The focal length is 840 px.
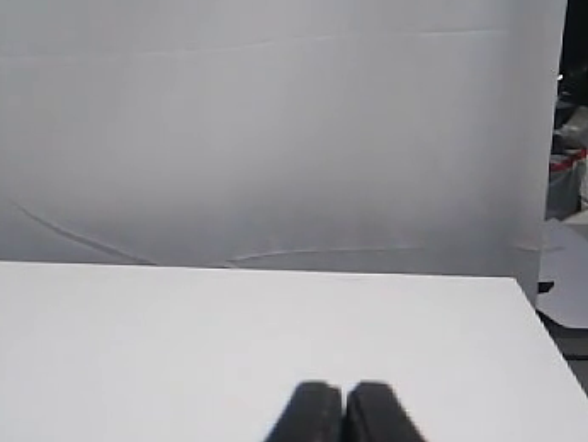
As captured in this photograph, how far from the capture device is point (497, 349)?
61.4cm

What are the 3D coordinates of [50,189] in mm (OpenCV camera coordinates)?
(-225, -29, 791)

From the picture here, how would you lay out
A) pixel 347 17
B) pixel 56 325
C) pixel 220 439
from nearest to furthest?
pixel 220 439 < pixel 56 325 < pixel 347 17

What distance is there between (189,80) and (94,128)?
0.098 metres

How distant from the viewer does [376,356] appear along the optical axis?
1.952 ft

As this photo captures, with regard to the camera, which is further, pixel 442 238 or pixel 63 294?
pixel 442 238

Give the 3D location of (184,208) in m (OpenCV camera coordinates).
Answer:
(-0.103, -0.012, 0.793)

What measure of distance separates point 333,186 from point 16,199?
0.295m

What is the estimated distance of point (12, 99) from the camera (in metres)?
0.767

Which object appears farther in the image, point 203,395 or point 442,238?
point 442,238

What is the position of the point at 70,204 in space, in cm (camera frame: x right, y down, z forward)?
(-20.8, -1.5, 79.4)

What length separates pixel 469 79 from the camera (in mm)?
752

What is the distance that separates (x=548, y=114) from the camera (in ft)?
2.492

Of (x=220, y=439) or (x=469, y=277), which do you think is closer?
(x=220, y=439)

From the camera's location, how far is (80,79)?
760mm

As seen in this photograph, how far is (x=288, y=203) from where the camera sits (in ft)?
2.589

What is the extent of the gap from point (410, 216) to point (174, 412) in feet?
1.152

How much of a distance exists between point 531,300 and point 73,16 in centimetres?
49.8

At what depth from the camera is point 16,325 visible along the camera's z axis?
2.026 ft

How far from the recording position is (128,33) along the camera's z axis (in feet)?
2.452

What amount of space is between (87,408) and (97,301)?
0.154 meters

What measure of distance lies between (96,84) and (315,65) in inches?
7.71

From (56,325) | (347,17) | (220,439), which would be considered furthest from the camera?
(347,17)
